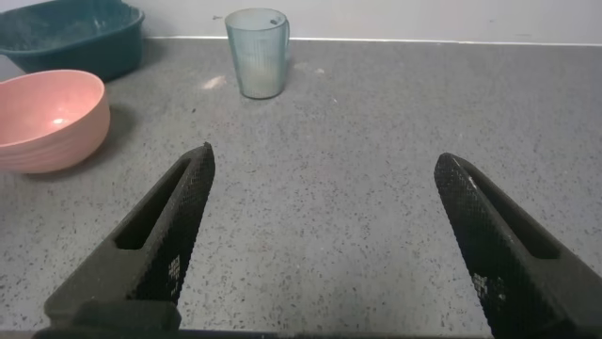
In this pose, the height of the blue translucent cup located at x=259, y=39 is 0.106 m.
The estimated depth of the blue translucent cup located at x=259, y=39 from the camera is 0.402 m.
